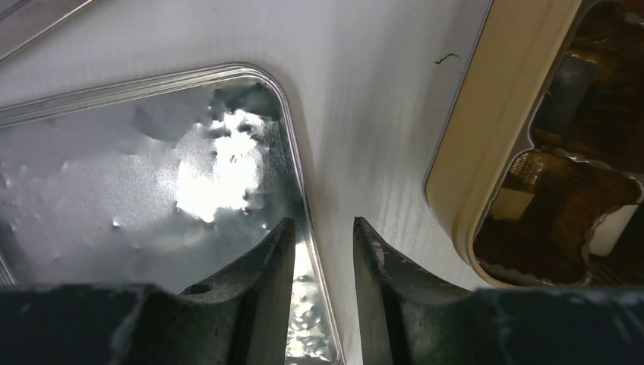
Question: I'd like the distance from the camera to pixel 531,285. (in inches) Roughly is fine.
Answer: It's about 4 in away.

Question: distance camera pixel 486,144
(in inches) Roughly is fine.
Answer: 4 in.

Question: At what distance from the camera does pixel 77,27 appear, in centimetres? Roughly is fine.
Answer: Its depth is about 14 cm.

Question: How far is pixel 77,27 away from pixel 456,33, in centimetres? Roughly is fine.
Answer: Approximately 17 cm.

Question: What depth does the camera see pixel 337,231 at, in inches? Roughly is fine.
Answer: That's 7 in.

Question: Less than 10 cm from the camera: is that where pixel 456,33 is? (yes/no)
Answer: No.

